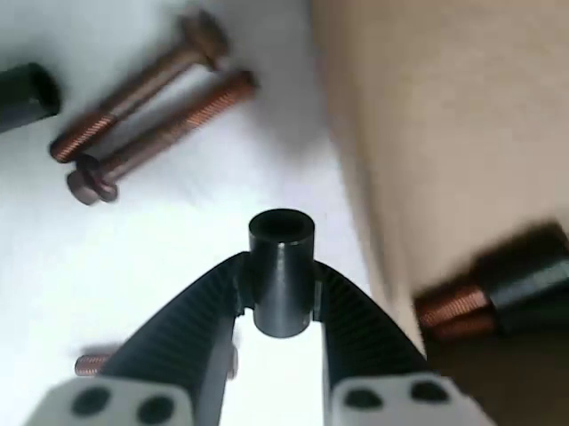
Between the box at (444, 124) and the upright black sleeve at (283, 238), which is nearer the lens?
upright black sleeve
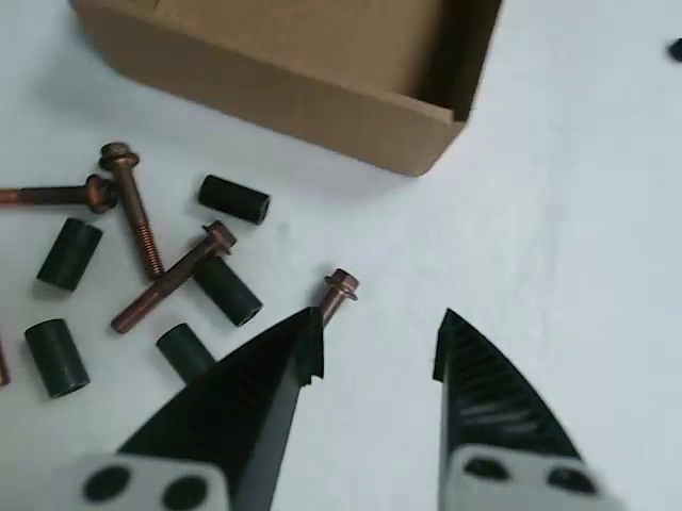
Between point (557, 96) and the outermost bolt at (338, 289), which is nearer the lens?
outermost bolt at (338, 289)
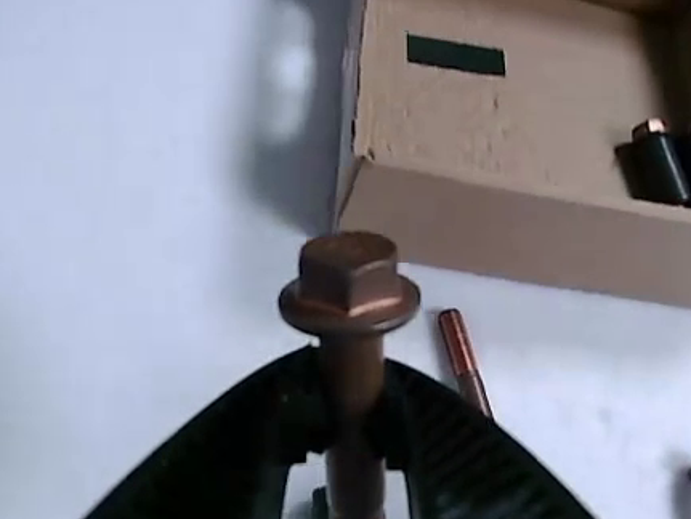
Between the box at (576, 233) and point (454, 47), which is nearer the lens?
box at (576, 233)
